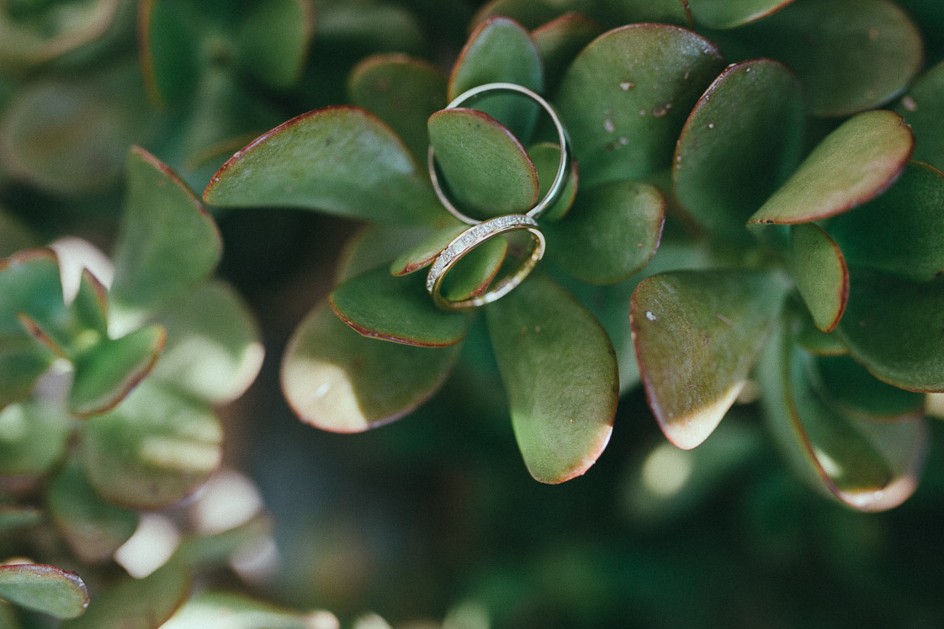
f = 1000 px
the metal band of ring at (560, 144) depth (from camera) - 14.9 cm
deeper object, the point at (639, 91) vs the point at (1, 12) - The point at (1, 12)
Euclidean the thick fleshy leaf at (327, 169)–the metal band of ring at (560, 144) - 3.5 cm
the thick fleshy leaf at (327, 169) observed depth - 14.8 cm
the point at (190, 386) depth (from camera) - 16.7 cm
the point at (11, 460) camera depth - 16.1 cm
